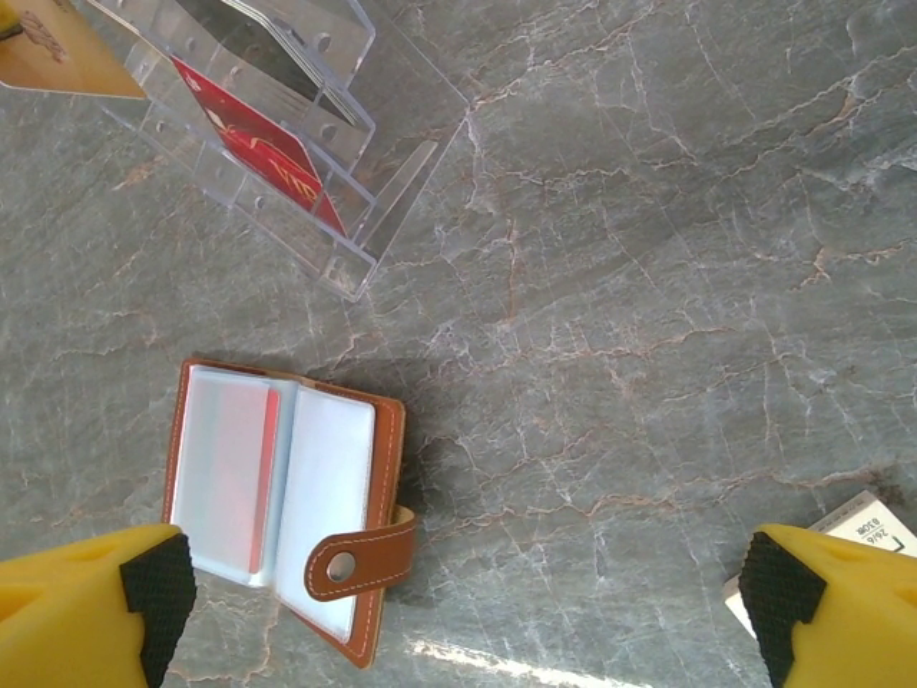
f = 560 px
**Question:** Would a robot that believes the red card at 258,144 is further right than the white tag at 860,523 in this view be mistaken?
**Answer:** yes

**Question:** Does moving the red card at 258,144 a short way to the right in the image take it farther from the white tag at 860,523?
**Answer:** no

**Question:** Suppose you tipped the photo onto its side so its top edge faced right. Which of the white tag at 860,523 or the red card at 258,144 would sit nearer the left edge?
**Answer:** the white tag

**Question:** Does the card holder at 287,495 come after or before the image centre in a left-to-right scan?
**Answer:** before

